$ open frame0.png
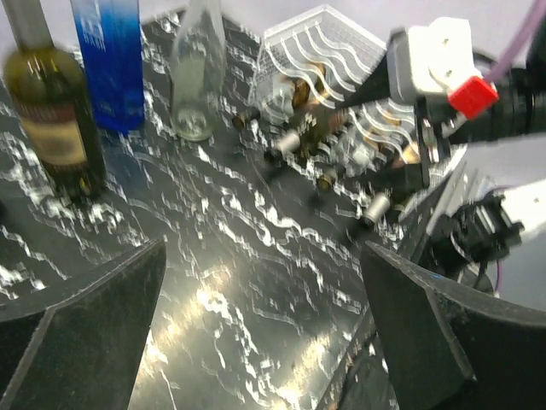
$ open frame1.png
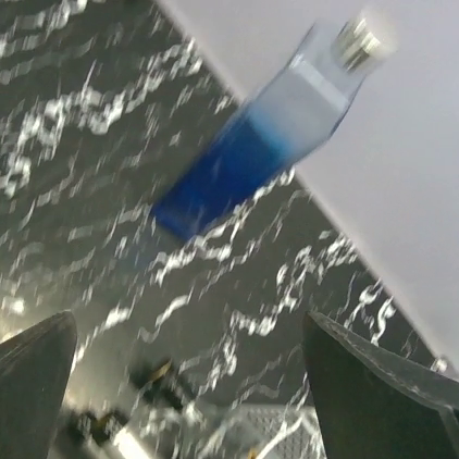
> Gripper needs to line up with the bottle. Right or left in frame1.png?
Right
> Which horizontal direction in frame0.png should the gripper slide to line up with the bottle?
Left
